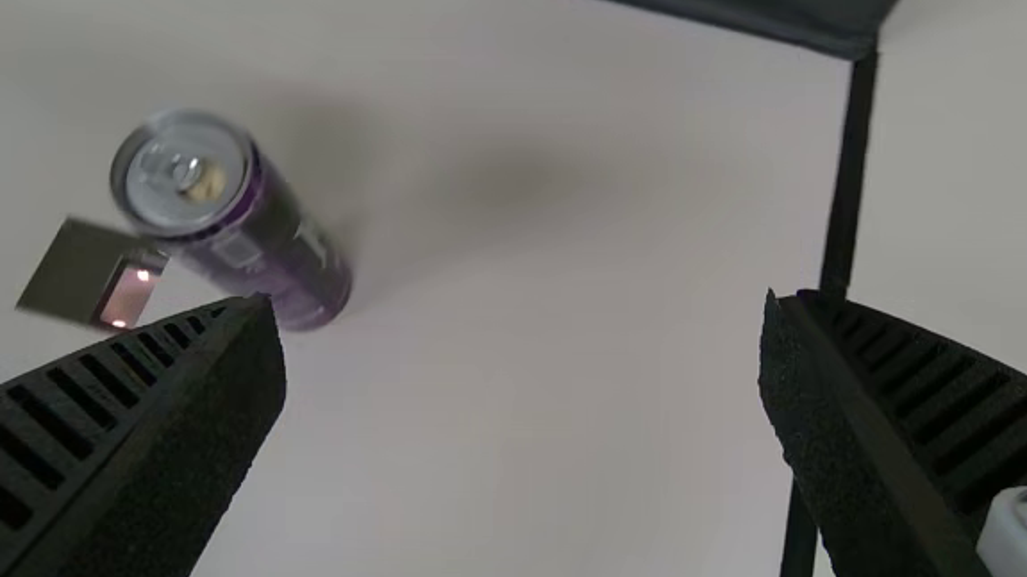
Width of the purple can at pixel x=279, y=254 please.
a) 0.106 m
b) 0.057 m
b
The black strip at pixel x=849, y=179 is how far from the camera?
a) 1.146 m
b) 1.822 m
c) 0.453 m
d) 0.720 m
c
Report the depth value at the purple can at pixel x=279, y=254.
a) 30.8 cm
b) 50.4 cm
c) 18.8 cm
a
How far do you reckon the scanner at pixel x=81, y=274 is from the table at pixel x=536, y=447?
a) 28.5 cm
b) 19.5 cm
a
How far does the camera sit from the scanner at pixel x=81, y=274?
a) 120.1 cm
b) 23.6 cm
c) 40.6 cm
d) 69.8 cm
c
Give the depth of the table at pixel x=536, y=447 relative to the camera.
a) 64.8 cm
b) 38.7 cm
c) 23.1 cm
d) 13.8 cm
b
